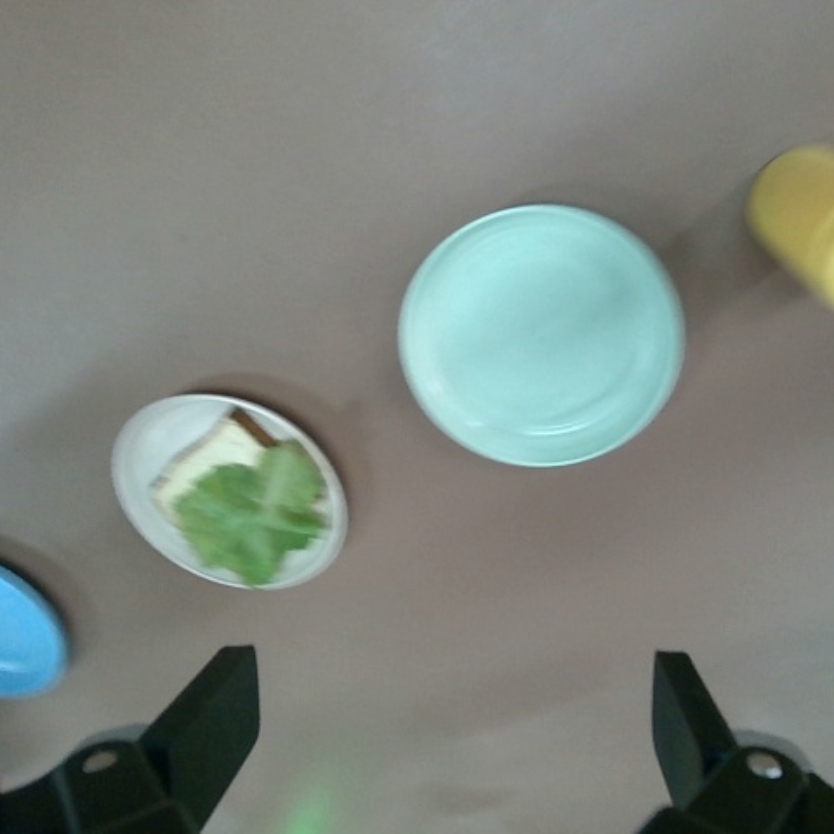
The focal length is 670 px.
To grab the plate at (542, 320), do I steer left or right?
My answer: right.

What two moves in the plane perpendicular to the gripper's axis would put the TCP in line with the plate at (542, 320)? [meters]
Go 0.041 m to the right and 0.094 m up.

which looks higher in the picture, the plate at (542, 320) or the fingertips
In the picture, the plate at (542, 320) appears higher than the fingertips.

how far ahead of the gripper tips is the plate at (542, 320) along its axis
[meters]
That'd be 0.344 m.

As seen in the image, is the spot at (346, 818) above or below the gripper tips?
In the image, the spot at (346, 818) is below the gripper tips.

